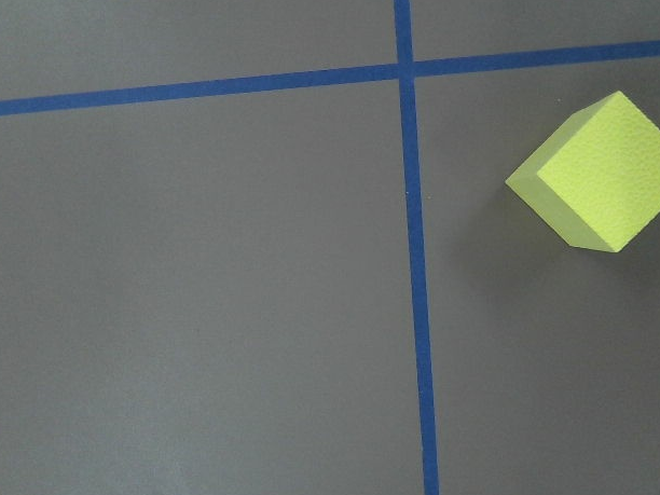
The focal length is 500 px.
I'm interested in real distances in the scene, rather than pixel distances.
Euclidean distance the point at [448, 465] to the point at [163, 453]: 201 millimetres
range to the point at [518, 356]: 335 millimetres
lens-to-point at [532, 17] distance: 317 millimetres
sensor-to-point at [370, 225] distance: 334 millimetres
estimated depth of the point at [163, 453]: 358 millimetres
estimated 3D distance, the point at [370, 225] to the point at [601, 35]: 189 millimetres
real distance the point at [532, 17] to the point at [266, 408]: 312 millimetres
